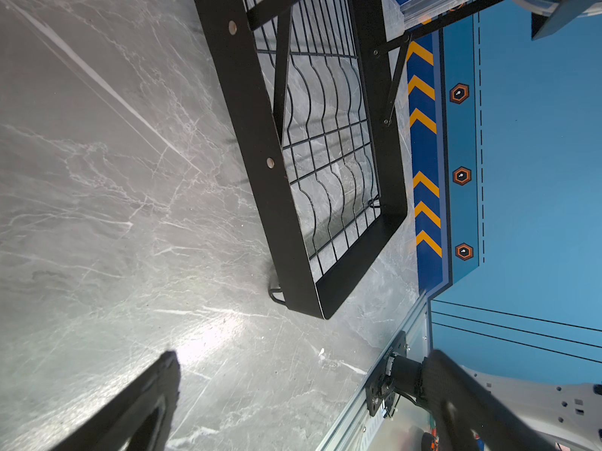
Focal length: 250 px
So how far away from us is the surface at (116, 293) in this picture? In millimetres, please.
I'd estimate 184 millimetres.
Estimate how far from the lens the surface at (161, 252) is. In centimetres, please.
I'd say 20.7 centimetres.
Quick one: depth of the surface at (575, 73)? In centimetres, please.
I'd say 50.6 centimetres.
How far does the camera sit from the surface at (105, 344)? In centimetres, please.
Estimated at 18.0 centimetres.
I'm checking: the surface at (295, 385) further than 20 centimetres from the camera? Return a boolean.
True
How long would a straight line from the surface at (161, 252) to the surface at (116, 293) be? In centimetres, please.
Straight line: 4.0 centimetres.
